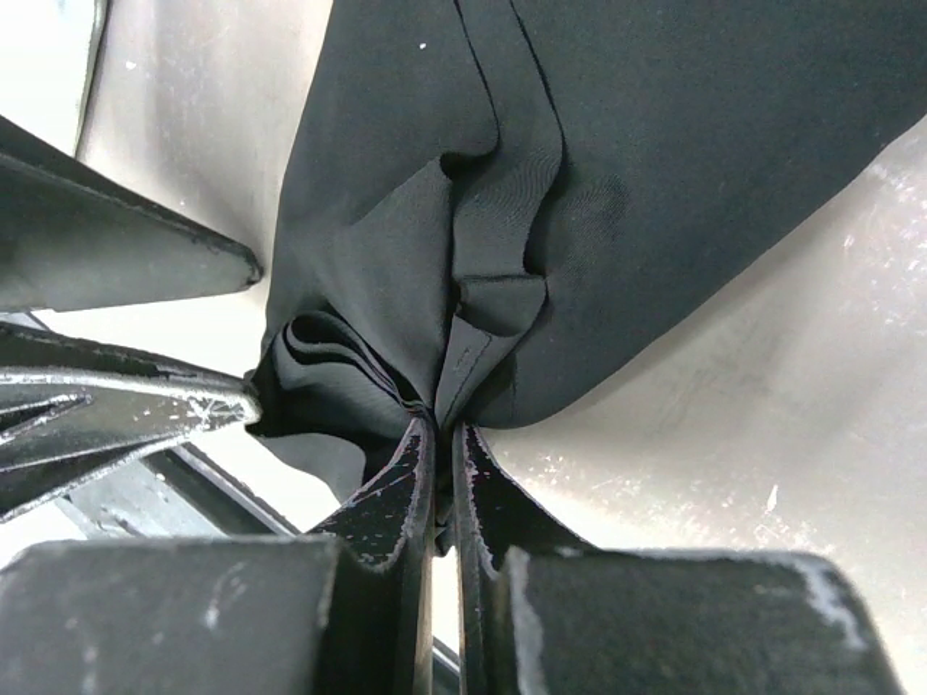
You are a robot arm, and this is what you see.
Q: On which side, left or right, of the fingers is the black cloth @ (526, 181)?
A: Right
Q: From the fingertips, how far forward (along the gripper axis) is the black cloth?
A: 0.5 in
